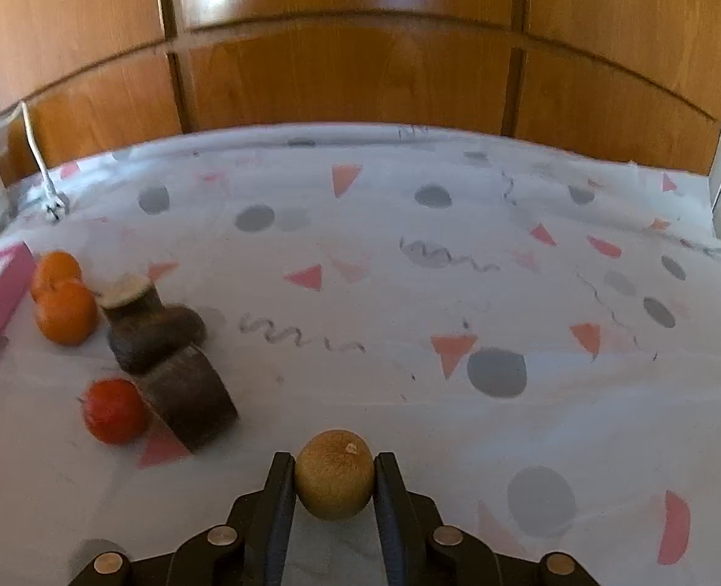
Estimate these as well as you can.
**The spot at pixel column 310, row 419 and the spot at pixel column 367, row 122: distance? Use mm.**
Just about 372 millimetres.

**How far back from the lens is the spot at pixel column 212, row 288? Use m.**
Its depth is about 0.215 metres.

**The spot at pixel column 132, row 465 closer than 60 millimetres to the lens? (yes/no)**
no

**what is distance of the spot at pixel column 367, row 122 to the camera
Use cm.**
41.7 centimetres or so.

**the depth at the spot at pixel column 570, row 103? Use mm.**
That's 380 millimetres.

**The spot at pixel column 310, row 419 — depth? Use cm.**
Estimated at 14.6 centimetres.

